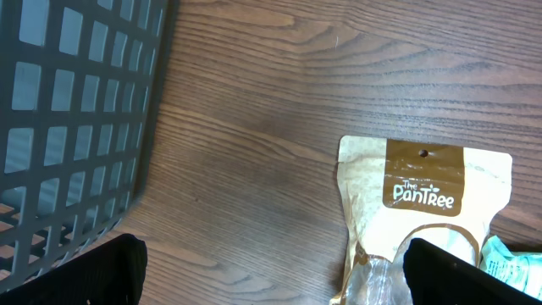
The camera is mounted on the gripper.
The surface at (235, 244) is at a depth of 318mm.
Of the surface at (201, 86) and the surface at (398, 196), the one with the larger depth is the surface at (201, 86).
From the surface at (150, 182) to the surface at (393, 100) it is 287mm.
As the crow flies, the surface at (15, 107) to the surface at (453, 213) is 326mm.
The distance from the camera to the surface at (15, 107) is 146mm.
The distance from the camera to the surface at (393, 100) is 267mm.
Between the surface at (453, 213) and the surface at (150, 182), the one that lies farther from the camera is the surface at (150, 182).
